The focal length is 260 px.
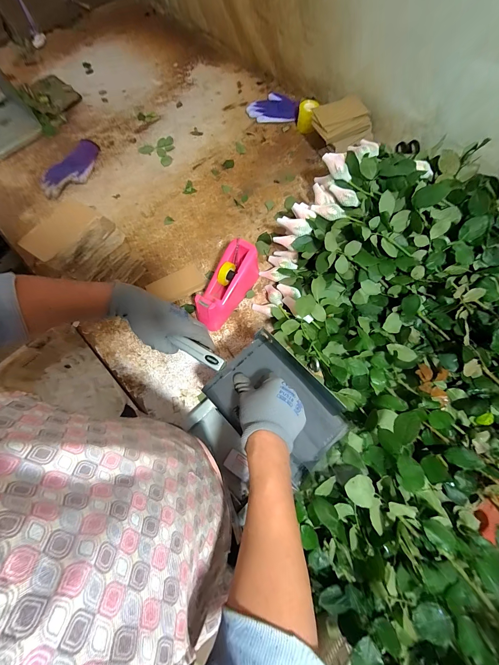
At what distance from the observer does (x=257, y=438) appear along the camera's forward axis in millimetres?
331

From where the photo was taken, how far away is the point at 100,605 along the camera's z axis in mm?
161

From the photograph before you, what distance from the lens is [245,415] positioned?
0.359m

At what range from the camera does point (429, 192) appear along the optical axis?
507mm

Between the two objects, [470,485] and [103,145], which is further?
[103,145]

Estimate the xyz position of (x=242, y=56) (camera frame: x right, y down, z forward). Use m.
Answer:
(-0.023, -0.950, 0.905)

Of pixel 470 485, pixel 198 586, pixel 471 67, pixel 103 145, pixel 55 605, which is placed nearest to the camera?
pixel 55 605

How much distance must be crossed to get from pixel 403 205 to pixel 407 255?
0.104 metres

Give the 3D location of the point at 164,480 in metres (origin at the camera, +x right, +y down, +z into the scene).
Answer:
(-0.090, 0.156, 0.278)

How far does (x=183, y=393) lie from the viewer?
1.941 ft

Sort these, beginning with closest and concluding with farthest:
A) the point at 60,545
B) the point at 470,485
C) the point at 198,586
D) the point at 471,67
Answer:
the point at 60,545 → the point at 198,586 → the point at 470,485 → the point at 471,67

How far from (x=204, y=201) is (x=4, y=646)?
823mm

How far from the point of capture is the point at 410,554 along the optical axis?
0.360m

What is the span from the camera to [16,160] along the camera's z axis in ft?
2.611

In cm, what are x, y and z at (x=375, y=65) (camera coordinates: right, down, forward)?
(34.5, -73.3, 72.3)

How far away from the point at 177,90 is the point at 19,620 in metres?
1.230

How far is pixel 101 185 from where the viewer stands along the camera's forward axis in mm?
766

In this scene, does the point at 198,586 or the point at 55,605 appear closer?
the point at 55,605

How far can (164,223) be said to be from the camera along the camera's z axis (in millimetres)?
723

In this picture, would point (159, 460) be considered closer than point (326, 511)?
Yes

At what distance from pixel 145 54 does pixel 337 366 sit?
1246 millimetres

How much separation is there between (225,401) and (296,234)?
400 millimetres

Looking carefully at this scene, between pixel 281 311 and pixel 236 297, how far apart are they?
11.0cm
